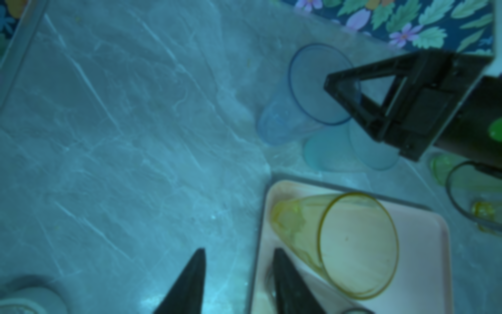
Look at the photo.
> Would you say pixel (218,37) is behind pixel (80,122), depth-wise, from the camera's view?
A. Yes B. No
A. Yes
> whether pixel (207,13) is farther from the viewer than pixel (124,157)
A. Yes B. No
A. Yes
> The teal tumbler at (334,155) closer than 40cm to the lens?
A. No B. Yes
B. Yes
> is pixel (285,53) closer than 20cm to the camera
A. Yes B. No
B. No
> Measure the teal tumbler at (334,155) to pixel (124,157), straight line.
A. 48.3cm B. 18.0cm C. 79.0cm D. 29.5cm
D. 29.5cm
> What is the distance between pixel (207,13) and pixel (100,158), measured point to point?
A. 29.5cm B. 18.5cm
A. 29.5cm
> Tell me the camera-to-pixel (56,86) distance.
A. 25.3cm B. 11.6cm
A. 25.3cm
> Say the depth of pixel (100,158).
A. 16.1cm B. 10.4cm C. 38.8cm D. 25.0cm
D. 25.0cm
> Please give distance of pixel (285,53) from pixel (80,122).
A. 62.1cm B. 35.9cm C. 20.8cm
B. 35.9cm
